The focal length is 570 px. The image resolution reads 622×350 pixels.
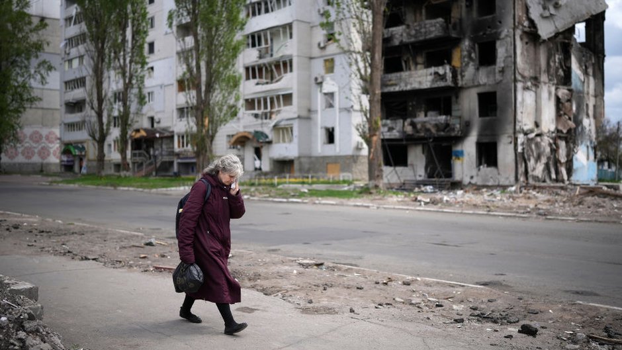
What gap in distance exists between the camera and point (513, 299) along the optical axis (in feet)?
23.3

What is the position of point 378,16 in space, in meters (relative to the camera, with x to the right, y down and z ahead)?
(3.35, -7.92, 28.36)

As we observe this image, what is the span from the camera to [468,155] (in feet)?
117

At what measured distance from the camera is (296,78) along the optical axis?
50156 mm

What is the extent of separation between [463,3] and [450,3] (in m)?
1.45

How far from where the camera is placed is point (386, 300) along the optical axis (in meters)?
7.04

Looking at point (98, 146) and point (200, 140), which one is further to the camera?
point (98, 146)

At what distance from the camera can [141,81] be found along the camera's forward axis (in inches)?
1981

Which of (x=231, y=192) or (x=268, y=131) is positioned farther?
(x=268, y=131)

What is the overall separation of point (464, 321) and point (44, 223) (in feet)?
42.5

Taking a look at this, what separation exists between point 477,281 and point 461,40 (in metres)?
30.5

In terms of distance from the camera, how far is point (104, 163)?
76062 mm

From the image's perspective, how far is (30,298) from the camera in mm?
5301

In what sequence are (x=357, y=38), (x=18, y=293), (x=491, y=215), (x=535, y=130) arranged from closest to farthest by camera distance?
(x=18, y=293) < (x=491, y=215) < (x=535, y=130) < (x=357, y=38)

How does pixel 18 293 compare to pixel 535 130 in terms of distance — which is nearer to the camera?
pixel 18 293

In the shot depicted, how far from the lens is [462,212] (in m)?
20.4

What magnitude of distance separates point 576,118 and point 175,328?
39185 mm

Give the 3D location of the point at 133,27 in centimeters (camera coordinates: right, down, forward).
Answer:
(-1474, -1224, 4719)

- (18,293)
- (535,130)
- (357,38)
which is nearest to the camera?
(18,293)

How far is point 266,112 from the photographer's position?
5294 centimetres

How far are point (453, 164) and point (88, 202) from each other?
886 inches

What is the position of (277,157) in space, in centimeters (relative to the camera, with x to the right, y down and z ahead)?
(-305, -163, 5191)

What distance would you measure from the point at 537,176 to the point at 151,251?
2956 centimetres
